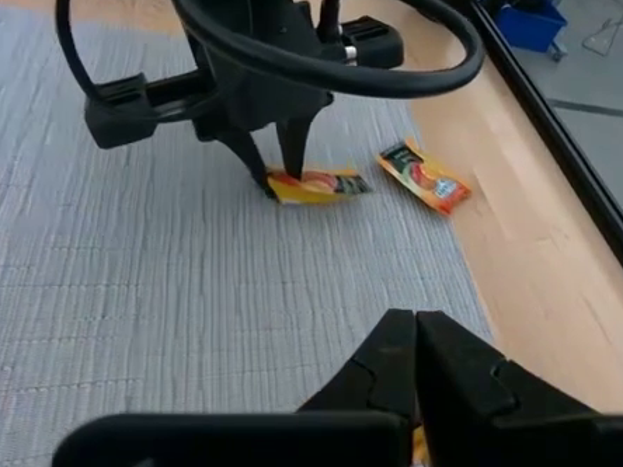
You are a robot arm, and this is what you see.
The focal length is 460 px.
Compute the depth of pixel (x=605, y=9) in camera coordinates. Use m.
3.230 metres
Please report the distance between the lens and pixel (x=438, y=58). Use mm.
501 millimetres
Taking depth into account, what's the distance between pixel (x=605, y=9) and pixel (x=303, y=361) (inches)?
162.8 inches
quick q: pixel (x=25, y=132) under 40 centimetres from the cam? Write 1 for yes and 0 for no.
1
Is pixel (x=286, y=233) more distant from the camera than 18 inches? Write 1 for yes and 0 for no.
0
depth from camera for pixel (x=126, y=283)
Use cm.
26.2 centimetres
